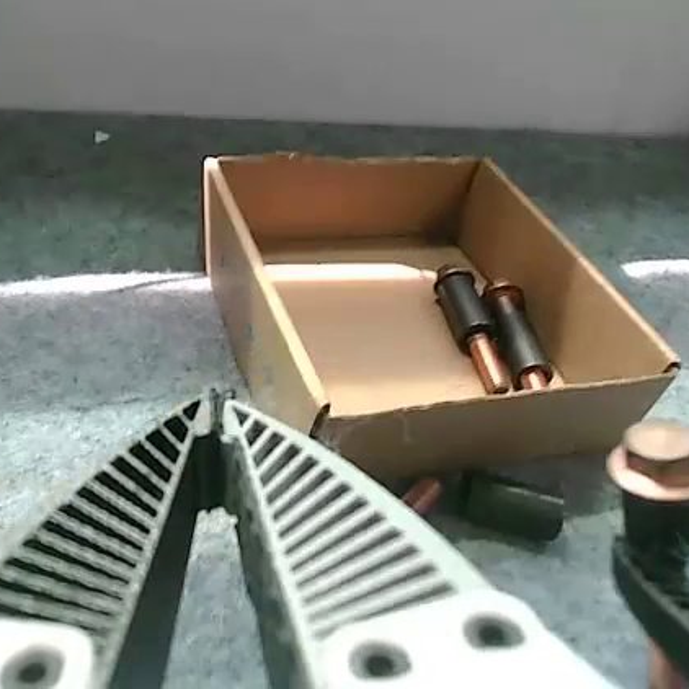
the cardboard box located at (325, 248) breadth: 0.170 m.
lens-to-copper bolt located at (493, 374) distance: 0.316 m.
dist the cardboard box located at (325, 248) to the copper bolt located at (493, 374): 0.111 m.
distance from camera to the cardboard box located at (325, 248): 0.382 m.
